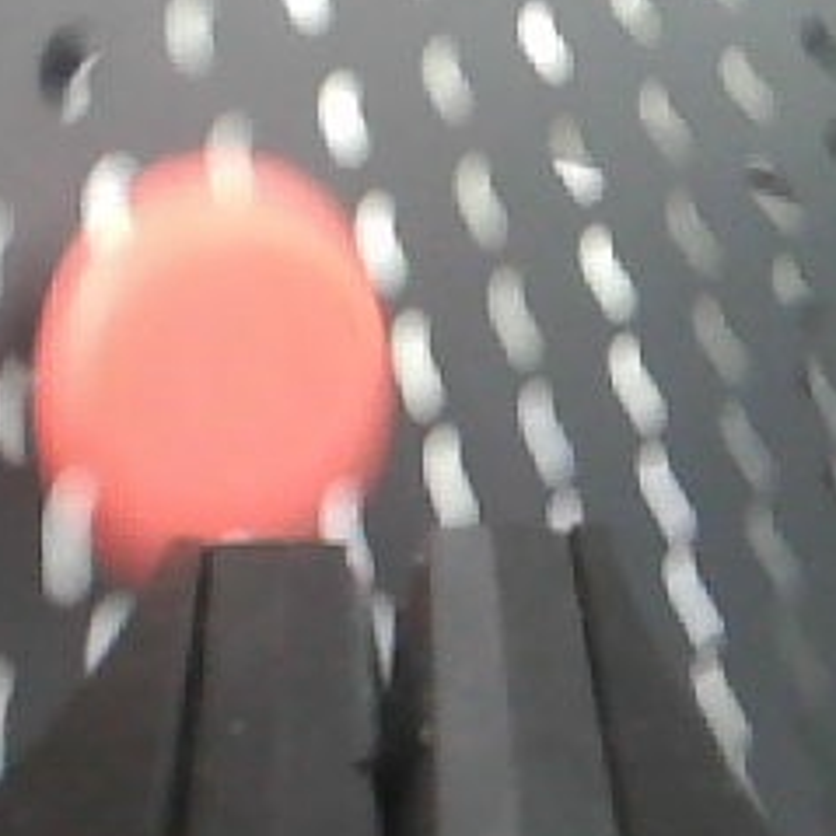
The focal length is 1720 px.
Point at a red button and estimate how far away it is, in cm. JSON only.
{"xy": [208, 355], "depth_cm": 17.9}
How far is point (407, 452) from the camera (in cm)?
21.1
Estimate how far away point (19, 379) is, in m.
0.188
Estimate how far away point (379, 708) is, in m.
0.096
